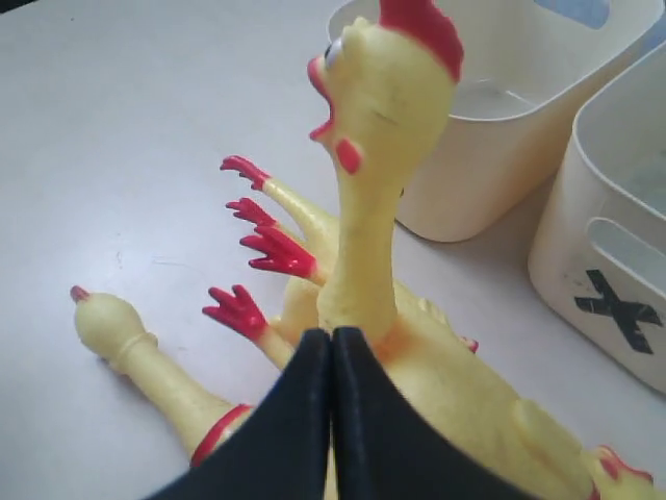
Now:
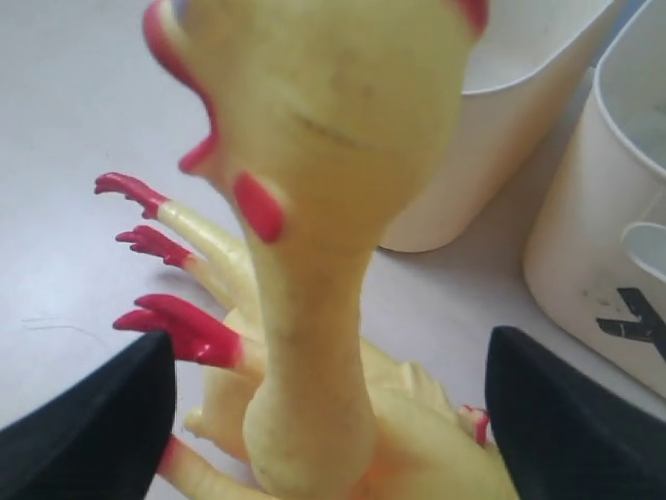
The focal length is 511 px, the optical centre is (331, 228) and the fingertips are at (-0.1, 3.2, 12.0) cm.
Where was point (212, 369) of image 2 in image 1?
[295, 281]
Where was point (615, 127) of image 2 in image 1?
[582, 153]
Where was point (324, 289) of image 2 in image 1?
[375, 202]
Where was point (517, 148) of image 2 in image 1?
[529, 171]
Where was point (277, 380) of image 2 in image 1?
[343, 263]
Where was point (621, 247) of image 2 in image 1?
[586, 236]
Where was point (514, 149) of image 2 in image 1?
[525, 171]
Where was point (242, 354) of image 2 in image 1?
[316, 269]
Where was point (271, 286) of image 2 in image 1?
[348, 201]
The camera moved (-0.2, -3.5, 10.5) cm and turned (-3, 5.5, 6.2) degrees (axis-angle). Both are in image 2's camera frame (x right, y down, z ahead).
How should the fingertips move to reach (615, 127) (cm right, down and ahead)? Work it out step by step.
In image 1: (582, 153)
Lens distortion: small
Without the rotation = (582, 153) rotated by (3, -5.5, -6.2) degrees = (515, 106)
Parallax in x = 515 - 615 = -100 px
Pixels from centre = 515 - 331 = 184 px
Depth = (focal length * move right - pixels from centre * move ahead) / parallax = (511 * (-0.2) - 184 * 10.5) / (-100) = (-102.2 - 1932) / (-100) = -2034.2 / (-100) = 20.3 cm
Right of the camera: about 11.1 cm
Down from the camera: about -4.0 cm
Offset = (right, down, depth) - fingertips = (11.1, -4.0, 20.3) - (-0.1, 3.2, 12.0) = (11.2, -7.2, 8.3) cm
Between the fingers? no
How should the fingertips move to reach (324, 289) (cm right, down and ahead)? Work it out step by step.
In image 1: (375, 202)
Lens distortion: small
Without the rotation = (375, 202) rotated by (3, -5.5, -6.2) degrees = (321, 173)
Parallax in y = 173 - 289 = -116 px
Pixels from centre = 173 - 228 = -55 px
Depth = (focal length * move down - pixels from centre * move ahead) / parallax = (511 * (-3.5) - (-55) * 10.5) / (-116) = (-1788.5 - (-577.5)) / (-116) = -1211 / (-116) = 10.4 cm
Right of the camera = (x - centre x) * depth / focal length = (324 - 331) * 10.4 / 511 = -0.1 cm
Down from the camera = (y - centre y) * depth / focal length = (289 - 228) * 10.4 / 511 = 1.2 cm
Offset = (right, down, depth) - fingertips = (-0.1, 1.2, 10.4) - (-0.1, 3.2, 12.0) = (0.0, -2.0, -1.6) cm
Between the fingers? no
